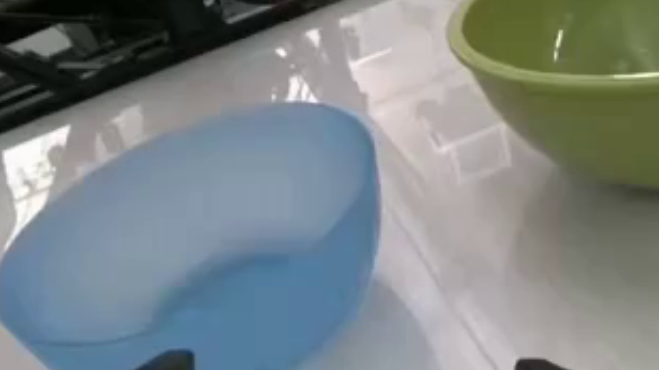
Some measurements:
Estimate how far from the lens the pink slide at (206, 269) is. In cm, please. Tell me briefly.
This image doesn't seem to have a pink slide in it.

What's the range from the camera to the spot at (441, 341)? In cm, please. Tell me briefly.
Measured from the camera, the spot at (441, 341) is 25.3 centimeters away.

